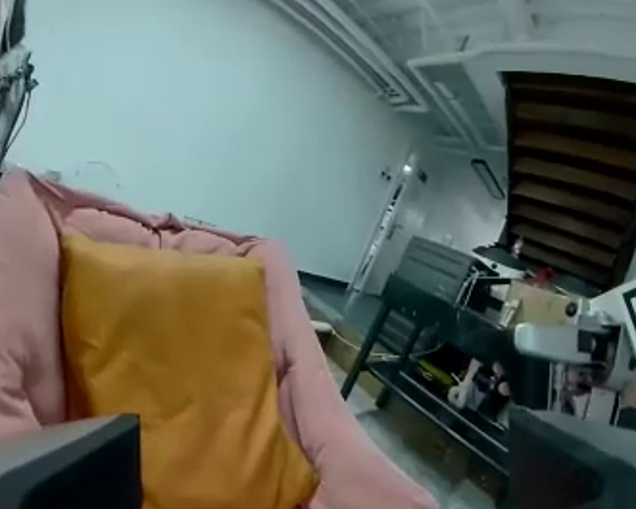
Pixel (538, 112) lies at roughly 2.0 m from the camera.
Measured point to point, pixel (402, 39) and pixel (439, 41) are 0.4 m apart.
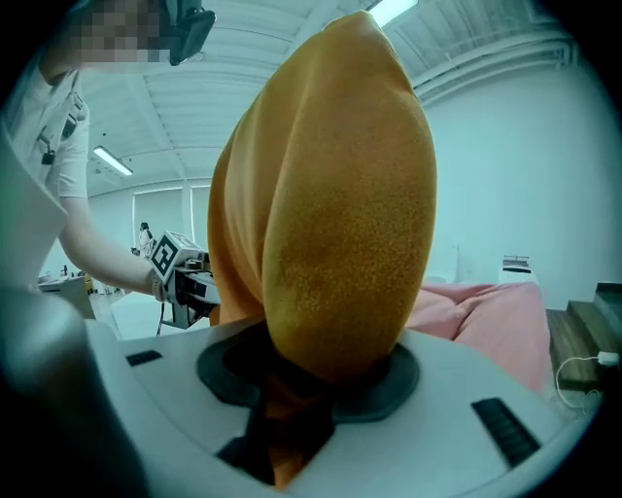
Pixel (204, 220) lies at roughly 3.5 m from the camera.
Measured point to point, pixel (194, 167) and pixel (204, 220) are 1.4 m apart.
